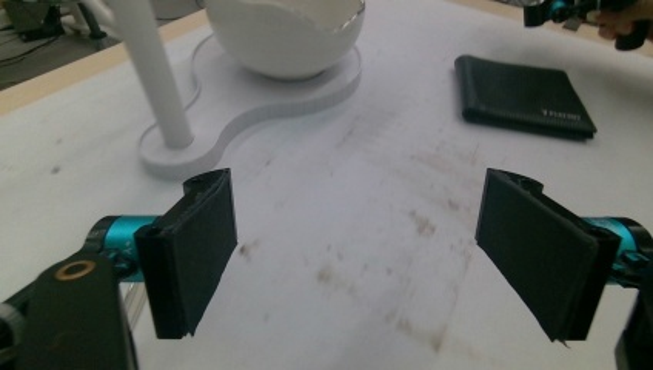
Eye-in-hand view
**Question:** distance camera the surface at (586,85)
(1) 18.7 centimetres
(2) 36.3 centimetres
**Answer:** (2) 36.3 centimetres

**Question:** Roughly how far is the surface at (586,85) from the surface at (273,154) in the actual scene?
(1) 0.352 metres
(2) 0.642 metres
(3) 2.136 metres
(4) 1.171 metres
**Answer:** (1) 0.352 metres

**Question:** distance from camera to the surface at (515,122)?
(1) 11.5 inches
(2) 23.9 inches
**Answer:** (1) 11.5 inches

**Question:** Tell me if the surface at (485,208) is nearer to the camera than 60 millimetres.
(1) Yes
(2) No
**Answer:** (2) No

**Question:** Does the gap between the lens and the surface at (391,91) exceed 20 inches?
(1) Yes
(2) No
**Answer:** (2) No

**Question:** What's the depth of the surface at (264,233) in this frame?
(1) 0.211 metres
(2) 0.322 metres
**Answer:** (1) 0.211 metres

